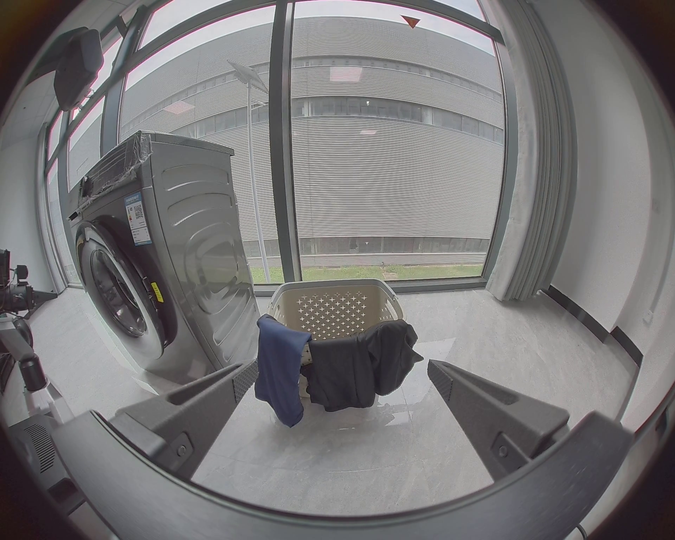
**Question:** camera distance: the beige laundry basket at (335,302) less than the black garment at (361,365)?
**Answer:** No.

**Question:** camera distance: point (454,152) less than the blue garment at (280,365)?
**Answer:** No.

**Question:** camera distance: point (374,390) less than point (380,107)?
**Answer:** Yes.

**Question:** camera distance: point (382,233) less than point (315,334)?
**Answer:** No.

